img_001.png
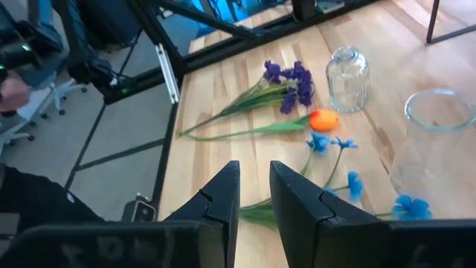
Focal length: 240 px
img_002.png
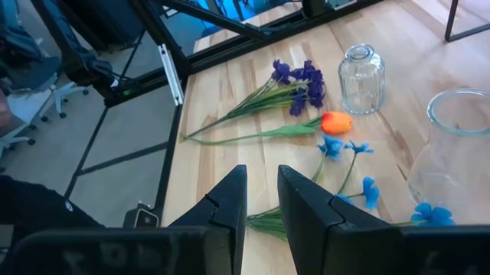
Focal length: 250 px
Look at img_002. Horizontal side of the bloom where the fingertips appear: left
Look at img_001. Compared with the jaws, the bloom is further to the right in the image.
